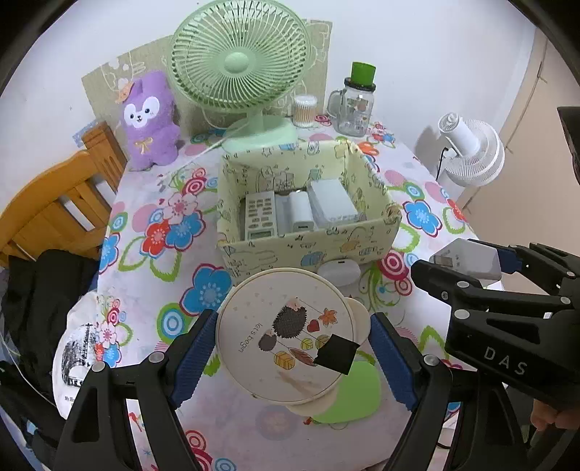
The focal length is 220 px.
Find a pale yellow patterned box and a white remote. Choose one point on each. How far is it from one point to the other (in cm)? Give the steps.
Pale yellow patterned box: pixel (285, 167), depth ≈ 30.1 cm
White remote: pixel (260, 208), depth ≈ 30.7 cm
Difference in the image plane ≈ 6.8 cm
Depth difference = 30.7 − 30.1 = 0.6 cm
Distance = √(difference in the image plane² + depth difference²) = √(6.8² + 0.6²) = 6.8 cm
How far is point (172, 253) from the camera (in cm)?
30.2
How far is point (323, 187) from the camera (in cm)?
32.0
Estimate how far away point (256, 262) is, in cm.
22.8
